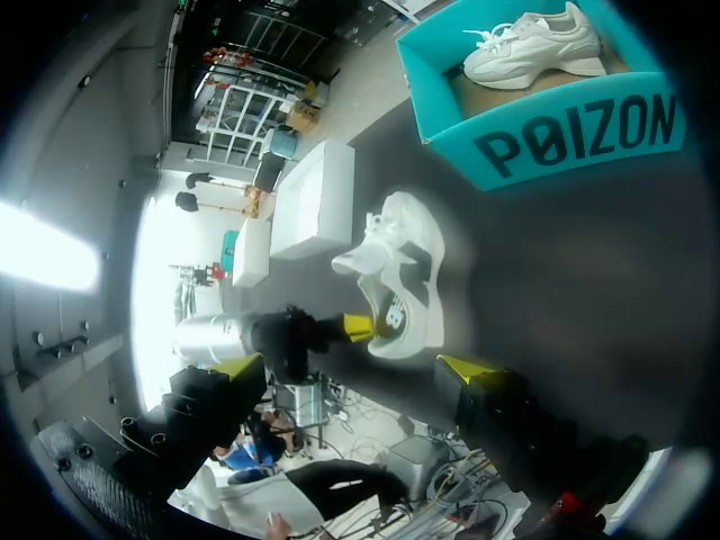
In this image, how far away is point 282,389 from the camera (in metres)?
1.88

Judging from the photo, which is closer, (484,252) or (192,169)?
(484,252)

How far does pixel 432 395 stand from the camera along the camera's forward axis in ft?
1.18

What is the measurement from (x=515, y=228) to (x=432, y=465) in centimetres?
113.8

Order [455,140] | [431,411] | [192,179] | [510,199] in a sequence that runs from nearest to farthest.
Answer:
[455,140]
[510,199]
[431,411]
[192,179]

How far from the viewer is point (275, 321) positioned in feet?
1.14

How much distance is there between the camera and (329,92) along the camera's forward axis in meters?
2.74

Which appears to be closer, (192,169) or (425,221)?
(425,221)

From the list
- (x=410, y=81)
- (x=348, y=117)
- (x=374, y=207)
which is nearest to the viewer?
(x=410, y=81)

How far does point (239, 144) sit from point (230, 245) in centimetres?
357.8

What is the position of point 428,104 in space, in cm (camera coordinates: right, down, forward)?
(10.5, -23.5, 25.7)

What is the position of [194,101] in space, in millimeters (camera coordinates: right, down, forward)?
(-3235, -3496, 3055)

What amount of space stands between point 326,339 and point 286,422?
2.24 metres

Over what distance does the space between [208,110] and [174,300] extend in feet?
12.05

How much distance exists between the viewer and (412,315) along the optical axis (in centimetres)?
34.2

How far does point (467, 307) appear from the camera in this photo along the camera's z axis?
1.090ft

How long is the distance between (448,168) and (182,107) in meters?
5.58

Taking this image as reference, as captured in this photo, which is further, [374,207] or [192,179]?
[192,179]

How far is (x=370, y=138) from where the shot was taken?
1.861 feet

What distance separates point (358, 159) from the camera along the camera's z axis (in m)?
0.60

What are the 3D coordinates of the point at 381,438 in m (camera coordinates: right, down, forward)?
(0.209, 1.182, 1.398)

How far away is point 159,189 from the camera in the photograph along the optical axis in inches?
135.07

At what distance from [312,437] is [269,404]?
62.0 centimetres
